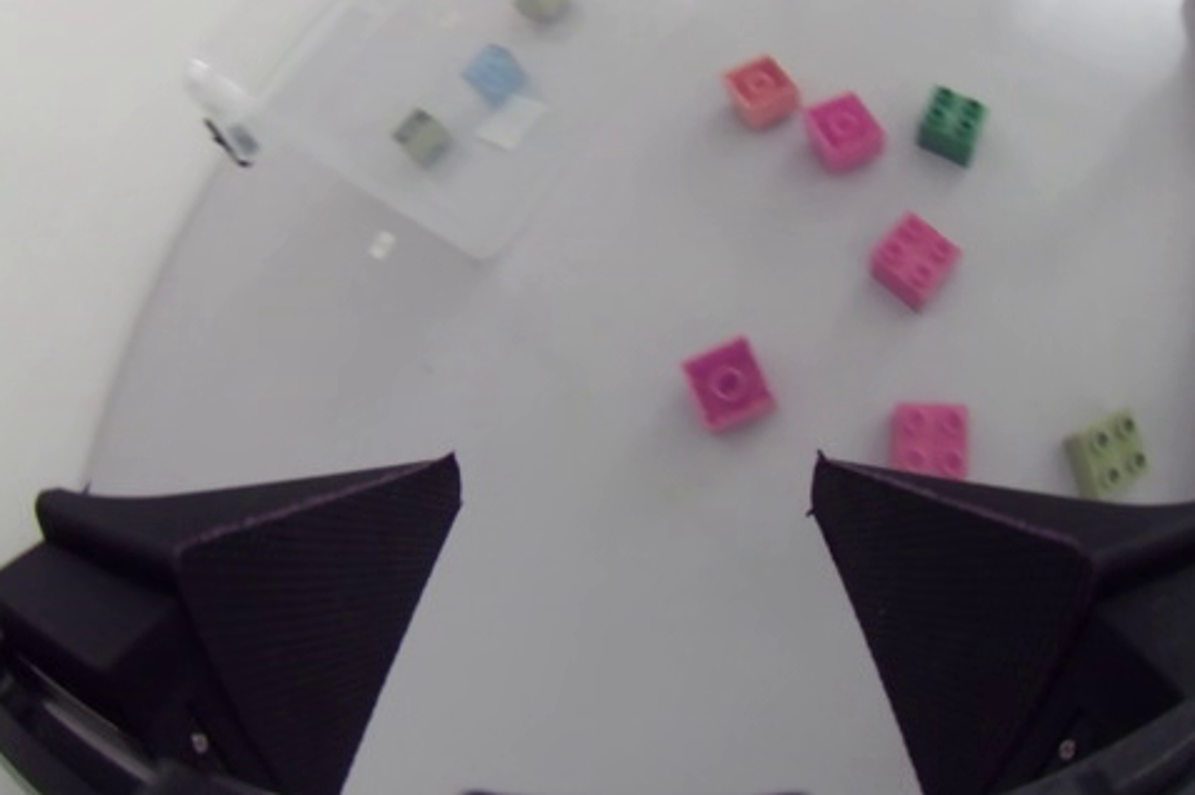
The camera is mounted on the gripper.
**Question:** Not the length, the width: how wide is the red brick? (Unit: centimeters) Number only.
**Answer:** 3

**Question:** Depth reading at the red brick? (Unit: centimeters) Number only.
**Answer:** 24

